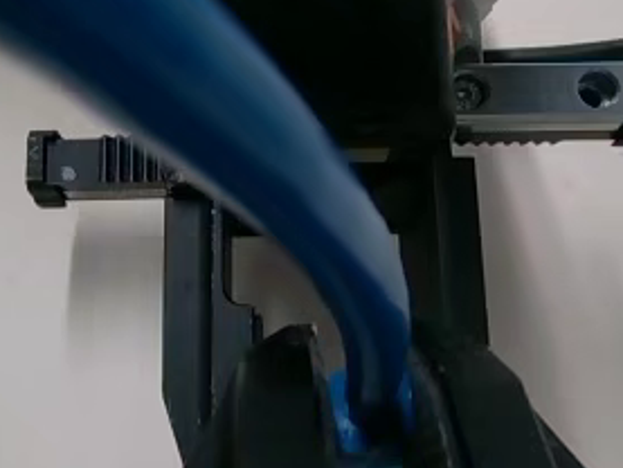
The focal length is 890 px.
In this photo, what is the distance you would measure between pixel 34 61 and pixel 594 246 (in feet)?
0.495

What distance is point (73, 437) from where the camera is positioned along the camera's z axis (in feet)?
0.505

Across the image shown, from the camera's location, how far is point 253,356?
0.085 metres

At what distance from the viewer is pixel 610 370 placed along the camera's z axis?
17.0 cm

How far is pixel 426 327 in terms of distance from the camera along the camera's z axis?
0.283 feet

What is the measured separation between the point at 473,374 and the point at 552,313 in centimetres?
10.4

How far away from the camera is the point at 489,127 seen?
130mm

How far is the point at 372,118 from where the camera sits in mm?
110

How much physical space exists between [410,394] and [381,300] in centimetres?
1.0

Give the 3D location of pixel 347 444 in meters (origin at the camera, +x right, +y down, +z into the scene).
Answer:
(0.004, 0.021, 0.089)

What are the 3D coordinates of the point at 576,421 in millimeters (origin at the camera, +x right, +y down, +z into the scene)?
(49, 35, 164)

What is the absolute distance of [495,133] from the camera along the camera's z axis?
132 millimetres

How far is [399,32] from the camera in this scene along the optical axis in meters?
0.109

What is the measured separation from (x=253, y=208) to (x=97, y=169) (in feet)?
0.300

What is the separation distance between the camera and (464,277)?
0.118m

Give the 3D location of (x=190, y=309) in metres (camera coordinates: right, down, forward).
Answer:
(-0.016, 0.010, 0.117)
